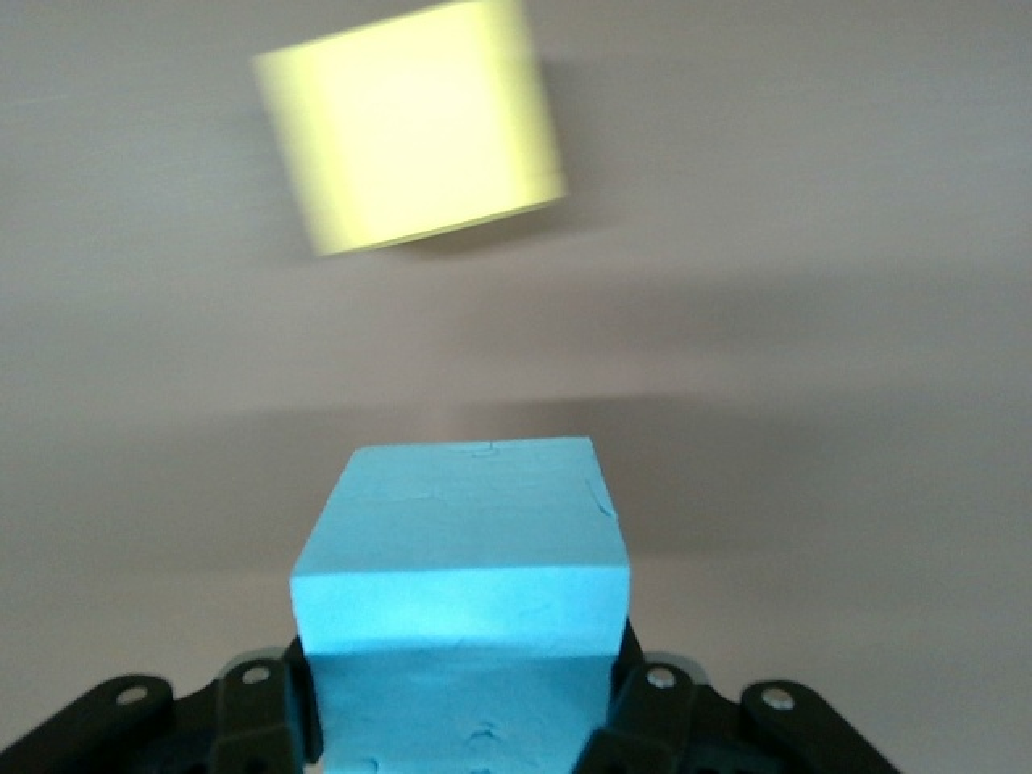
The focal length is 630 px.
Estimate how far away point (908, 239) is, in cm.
24.9
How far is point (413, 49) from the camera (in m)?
0.177
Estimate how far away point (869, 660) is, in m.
0.298
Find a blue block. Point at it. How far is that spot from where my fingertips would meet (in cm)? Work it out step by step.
Where the fingertips would meet: at (478, 616), depth ≈ 16.4 cm
Blue block: at (460, 581), depth ≈ 11.2 cm
Ahead = object depth − fingertip depth = 11.2 − 16.4 = -5.2 cm
Right of the fingertips ≈ 0.0 cm
Down from the fingertips ≈ -2.5 cm
Total distance = √(ahead² + right² + down²) = √((-5.2)² + 0.0² + (-2.5)²) = 5.8 cm
